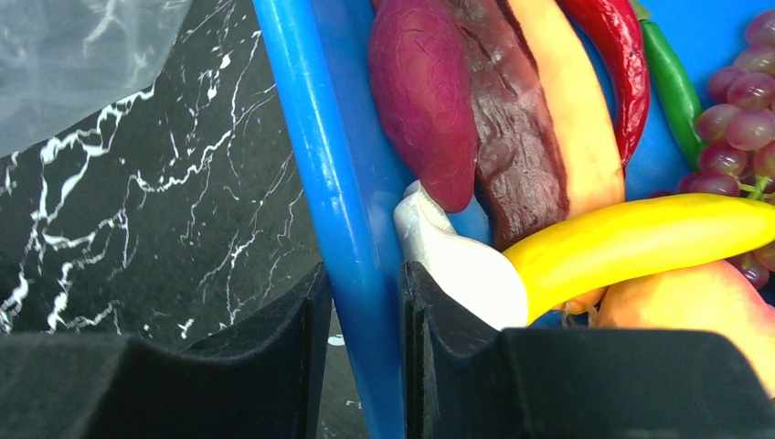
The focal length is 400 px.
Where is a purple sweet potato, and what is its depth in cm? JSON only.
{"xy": [418, 68], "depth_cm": 16.8}
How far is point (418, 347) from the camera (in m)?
0.08
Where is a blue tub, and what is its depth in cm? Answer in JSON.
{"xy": [356, 177], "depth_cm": 13.1}
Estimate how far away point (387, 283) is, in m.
0.14
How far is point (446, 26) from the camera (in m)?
0.17
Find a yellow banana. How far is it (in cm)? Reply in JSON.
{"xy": [639, 238], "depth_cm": 17.2}
